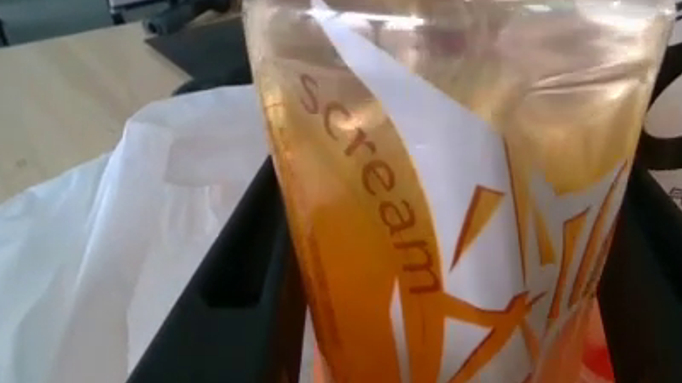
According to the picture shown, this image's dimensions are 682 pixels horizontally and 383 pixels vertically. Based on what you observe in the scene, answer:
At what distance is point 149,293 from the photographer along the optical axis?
0.206m

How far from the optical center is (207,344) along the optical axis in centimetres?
7.7

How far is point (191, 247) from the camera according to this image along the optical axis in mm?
222

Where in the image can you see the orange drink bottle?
(450, 196)

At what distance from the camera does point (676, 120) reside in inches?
4.41

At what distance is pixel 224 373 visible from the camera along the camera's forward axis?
7.3cm

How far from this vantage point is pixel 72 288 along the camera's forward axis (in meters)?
0.179

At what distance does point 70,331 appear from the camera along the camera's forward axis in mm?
173
